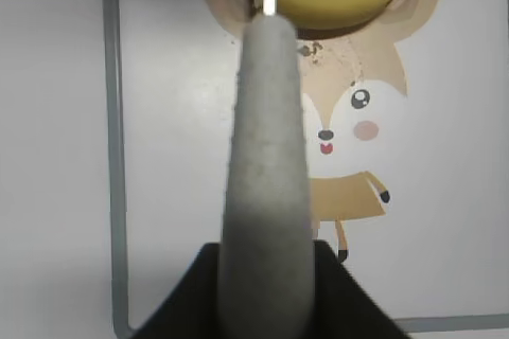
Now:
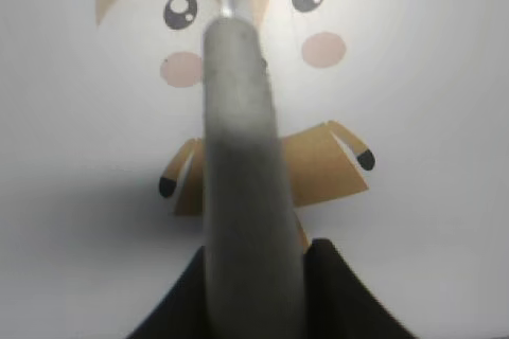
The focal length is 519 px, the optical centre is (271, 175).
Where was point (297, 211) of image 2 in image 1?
[342, 222]
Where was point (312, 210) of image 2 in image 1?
[350, 222]
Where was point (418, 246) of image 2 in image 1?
[411, 251]
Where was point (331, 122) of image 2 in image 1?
[366, 172]
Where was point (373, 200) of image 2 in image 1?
[388, 221]
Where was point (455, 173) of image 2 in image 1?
[436, 209]
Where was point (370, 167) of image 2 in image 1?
[387, 201]
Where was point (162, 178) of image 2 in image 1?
hidden
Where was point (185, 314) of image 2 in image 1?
on the gripper
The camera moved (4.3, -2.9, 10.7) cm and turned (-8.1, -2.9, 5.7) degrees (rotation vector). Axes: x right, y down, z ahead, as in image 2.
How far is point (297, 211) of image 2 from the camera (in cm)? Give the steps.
Same point in image 1: (342, 222)
Lens distortion: small
Without the rotation = (342, 222) rotated by (8.1, 2.9, -5.7) degrees = (370, 140)
Shift in x = 370 - 297 = 73 px
Pixels from centre = 370 - 271 = 99 px
Depth = (focal length × move right - pixels from centre × move ahead) / shift = (519 × 4.3 - 99 × 10.7) / 73 = (2231.7 - 1059.3) / 73 = 1172.4 / 73 = 16.1 cm
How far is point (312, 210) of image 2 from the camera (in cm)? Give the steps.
Same point in image 1: (350, 222)
Lens distortion: small
Without the rotation = (350, 222) rotated by (8.1, 2.9, -5.7) degrees = (378, 139)
Shift in y = 139 - 210 = -71 px
Pixels from centre = 139 - 175 = -36 px
Depth = (focal length × move down - pixels from centre × move ahead) / shift = (519 × (-2.9) - (-36) × 10.7) / (-71) = (-1505.1 - (-385.2)) / (-71) = -1119.9 / (-71) = 15.8 cm
